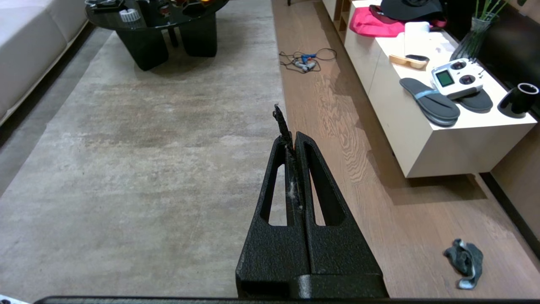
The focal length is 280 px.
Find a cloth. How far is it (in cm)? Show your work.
Location: (464, 254)
Opposite edges: (454, 268), (483, 256)
Size in the image = √((483 − 454)² + (268 − 256)²) = 31 px
Actual size ≈ 10.9 cm
Depth = focal length × actual size / size in the image = 280 × 10.9 / 31 = 98.5 cm
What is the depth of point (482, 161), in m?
1.139
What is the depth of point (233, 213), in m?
1.215
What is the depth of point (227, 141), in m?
1.492
